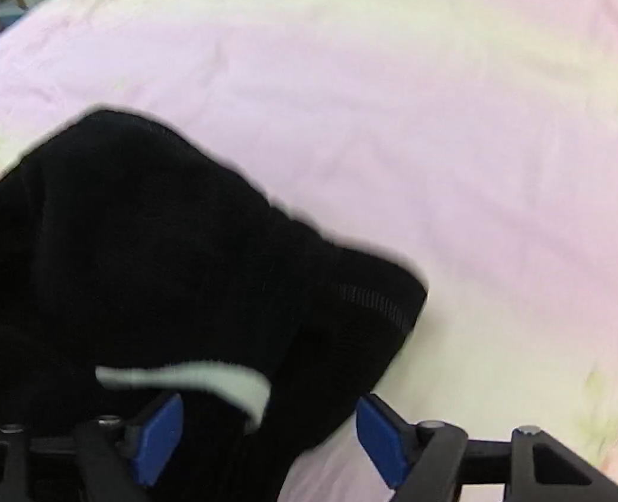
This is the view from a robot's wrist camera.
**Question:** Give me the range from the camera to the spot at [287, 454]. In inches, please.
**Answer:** I'd say 6.6 in.

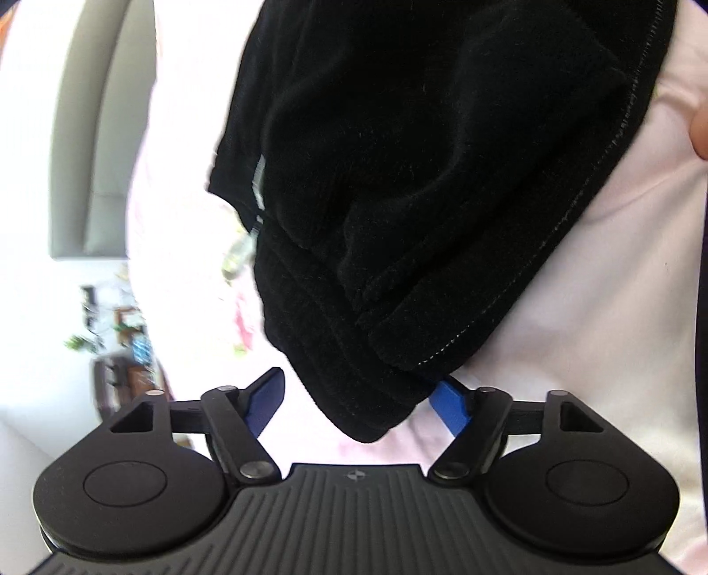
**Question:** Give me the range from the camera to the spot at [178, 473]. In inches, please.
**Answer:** I'd say 2.1 in.

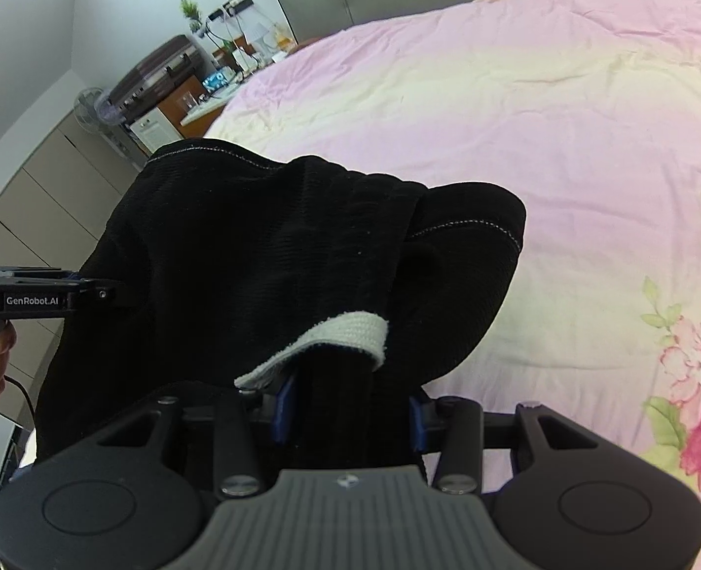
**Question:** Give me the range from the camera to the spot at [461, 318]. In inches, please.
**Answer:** I'd say 5.1 in.

